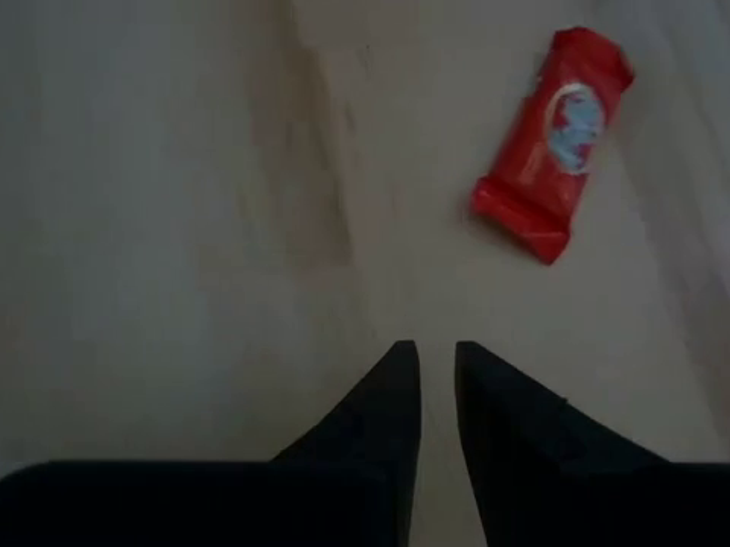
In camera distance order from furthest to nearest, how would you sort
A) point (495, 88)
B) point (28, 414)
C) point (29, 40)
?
point (495, 88) → point (29, 40) → point (28, 414)

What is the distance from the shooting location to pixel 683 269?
0.173m

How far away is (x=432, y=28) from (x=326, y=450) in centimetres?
16.1

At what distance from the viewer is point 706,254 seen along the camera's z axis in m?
0.177

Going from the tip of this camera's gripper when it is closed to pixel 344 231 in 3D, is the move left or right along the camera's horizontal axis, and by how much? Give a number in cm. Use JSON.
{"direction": "left", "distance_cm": 2.3}

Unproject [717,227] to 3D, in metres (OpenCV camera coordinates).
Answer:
(0.136, -0.018, 0.182)

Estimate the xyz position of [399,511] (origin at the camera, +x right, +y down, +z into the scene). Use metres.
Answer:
(0.004, 0.030, 0.062)

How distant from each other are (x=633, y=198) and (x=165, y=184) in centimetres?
15.8

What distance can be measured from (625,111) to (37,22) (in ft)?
0.651

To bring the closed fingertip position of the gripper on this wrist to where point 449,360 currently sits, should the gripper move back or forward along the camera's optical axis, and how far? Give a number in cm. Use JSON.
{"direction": "forward", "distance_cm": 3.6}

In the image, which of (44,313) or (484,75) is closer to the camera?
(44,313)

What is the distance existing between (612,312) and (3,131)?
186 mm

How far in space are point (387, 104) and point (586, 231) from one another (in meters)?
0.081

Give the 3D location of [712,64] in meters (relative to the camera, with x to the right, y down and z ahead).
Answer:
(0.152, -0.092, 0.206)

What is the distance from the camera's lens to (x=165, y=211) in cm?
13.8

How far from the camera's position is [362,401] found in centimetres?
7.5

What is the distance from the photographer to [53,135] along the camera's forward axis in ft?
0.447

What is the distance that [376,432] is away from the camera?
6.5 cm

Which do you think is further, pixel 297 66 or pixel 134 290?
pixel 297 66

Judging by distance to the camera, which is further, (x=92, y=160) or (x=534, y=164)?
(x=534, y=164)

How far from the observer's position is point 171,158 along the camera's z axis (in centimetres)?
14.2

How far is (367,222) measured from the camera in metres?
0.150

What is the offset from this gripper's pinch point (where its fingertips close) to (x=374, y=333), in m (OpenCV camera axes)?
(-0.014, -0.002, 0.034)

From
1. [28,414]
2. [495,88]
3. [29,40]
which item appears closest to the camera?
[28,414]

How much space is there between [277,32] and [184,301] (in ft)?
0.299

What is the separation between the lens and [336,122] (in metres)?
0.157

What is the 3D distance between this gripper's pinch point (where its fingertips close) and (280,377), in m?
0.047
